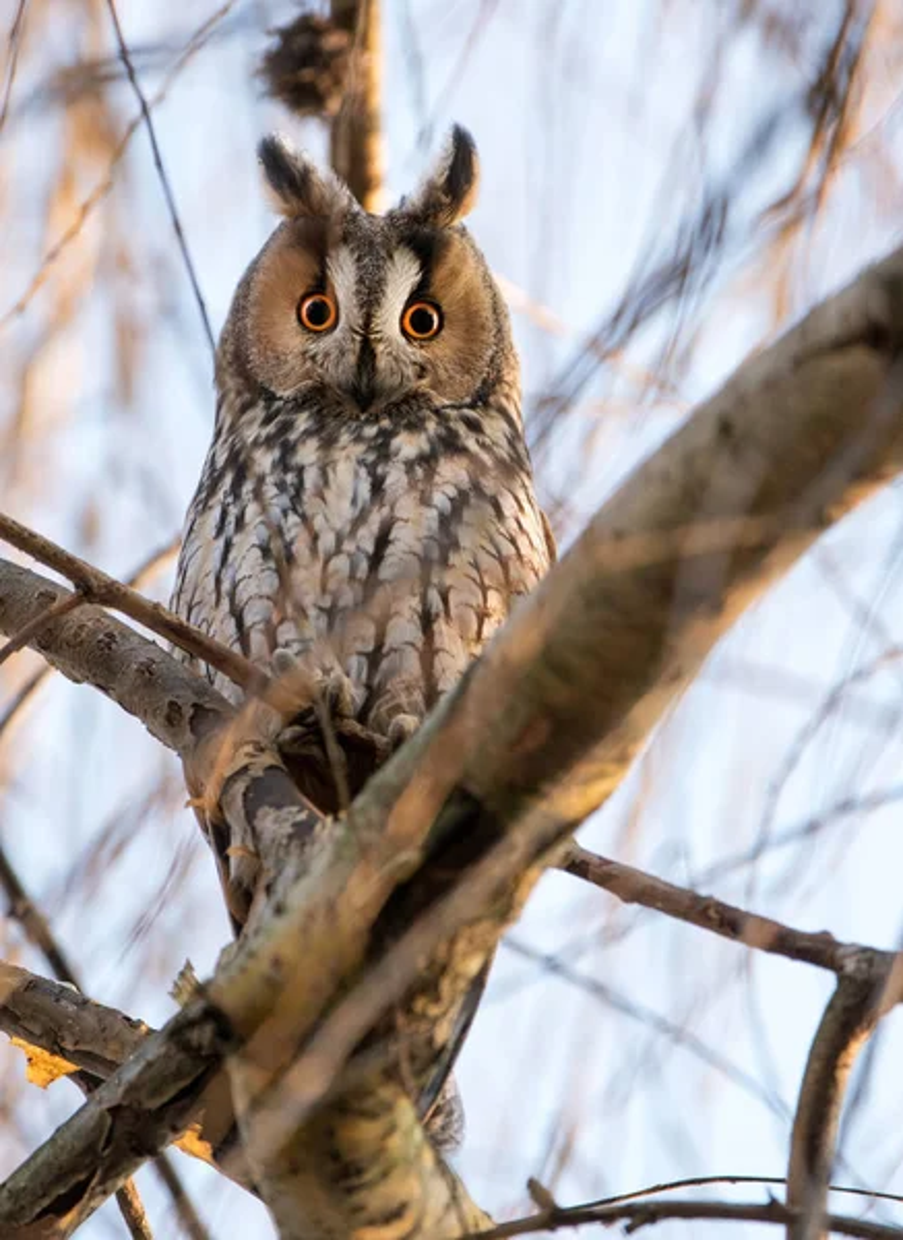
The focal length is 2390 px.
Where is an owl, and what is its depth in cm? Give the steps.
Pixel: (366, 449)
Edges: (354, 790), (453, 133)
Apparent size = sqrt((453 - 354)^2 + (790 - 133)^2) = 664 px
True size: about 23.5 cm
Depth = focal length * true size / apparent size = 2390 * 23.5 / 664 = 84.6 cm
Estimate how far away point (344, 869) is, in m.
0.54
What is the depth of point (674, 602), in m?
0.50
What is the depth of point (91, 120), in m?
0.78
